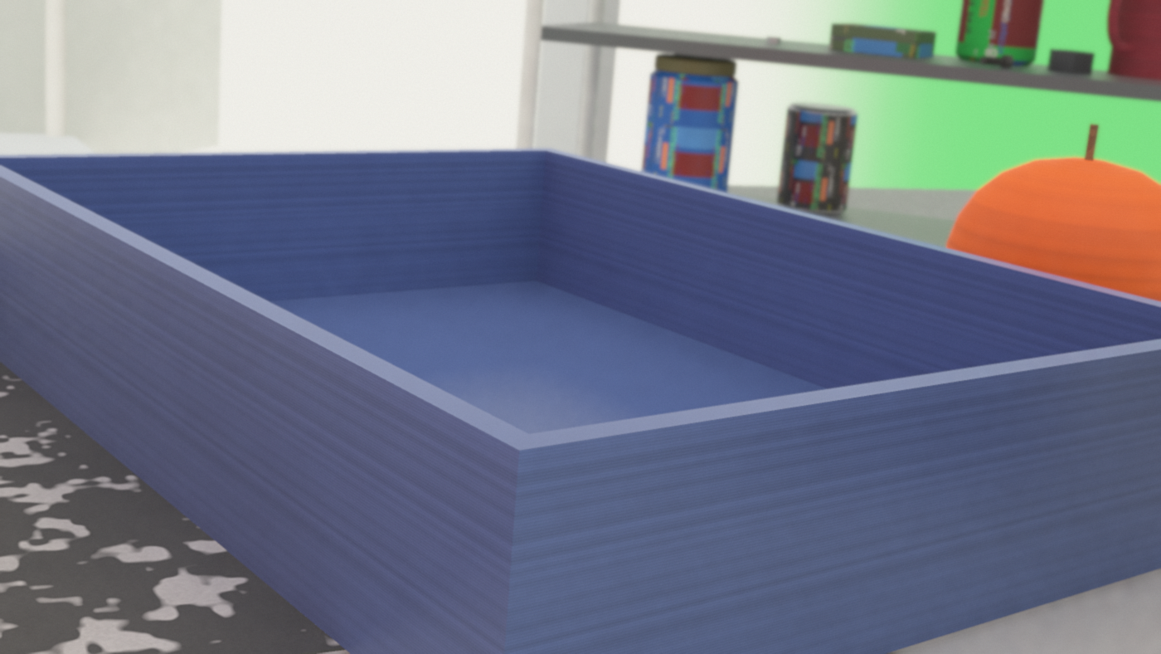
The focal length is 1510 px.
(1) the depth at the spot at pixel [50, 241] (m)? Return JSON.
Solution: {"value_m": 0.34}
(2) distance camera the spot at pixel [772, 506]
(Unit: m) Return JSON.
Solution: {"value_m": 0.23}
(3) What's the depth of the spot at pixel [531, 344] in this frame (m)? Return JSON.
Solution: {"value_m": 0.43}
